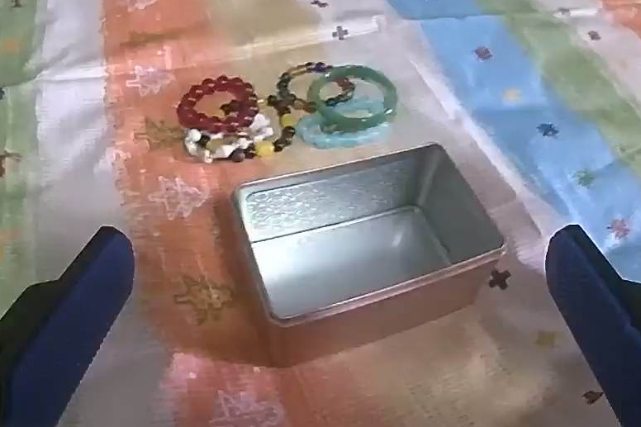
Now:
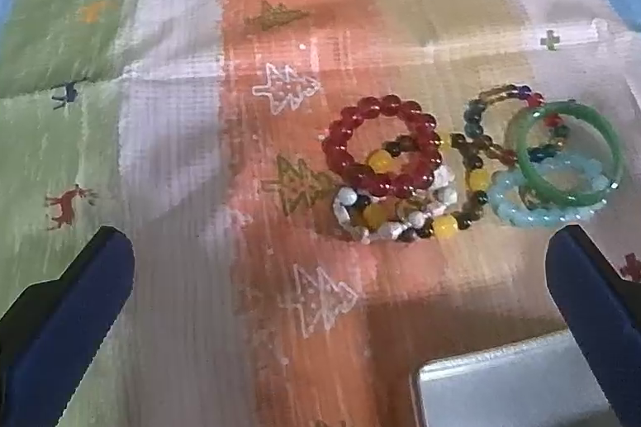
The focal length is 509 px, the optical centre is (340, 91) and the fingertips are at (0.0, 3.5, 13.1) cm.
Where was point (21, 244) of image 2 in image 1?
out of view
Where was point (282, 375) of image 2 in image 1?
[154, 242]
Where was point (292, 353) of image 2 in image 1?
[161, 229]
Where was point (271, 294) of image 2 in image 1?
[144, 193]
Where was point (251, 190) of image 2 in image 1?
[128, 138]
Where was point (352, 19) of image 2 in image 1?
[194, 35]
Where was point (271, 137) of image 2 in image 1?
[140, 108]
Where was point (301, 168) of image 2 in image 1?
[161, 125]
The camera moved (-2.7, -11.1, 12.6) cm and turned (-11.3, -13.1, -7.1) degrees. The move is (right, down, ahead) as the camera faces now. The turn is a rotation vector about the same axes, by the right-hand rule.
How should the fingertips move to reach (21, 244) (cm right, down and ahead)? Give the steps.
Same point in image 1: out of view, so can't triangulate
Estimated depth ≈ 24.6 cm
Right of the camera ≈ -18.8 cm
Down from the camera ≈ 9.0 cm
Offset = (right, down, depth) - fingertips = (-18.8, 9.0, 24.6) - (0.0, 3.5, 13.1) = (-18.8, 5.5, 11.5) cm
Between the fingers? no
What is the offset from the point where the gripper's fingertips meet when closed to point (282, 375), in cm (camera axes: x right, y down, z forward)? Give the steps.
Same point in image 1: (154, 242)
Lens distortion: too large to triangulate
Estimated depth ≈ 21.6 cm
Right of the camera ≈ -2.8 cm
Down from the camera ≈ 13.6 cm
Offset = (right, down, depth) - fingertips = (-2.8, 13.6, 21.6) - (0.0, 3.5, 13.1) = (-2.8, 10.1, 8.5) cm
Between the fingers? no
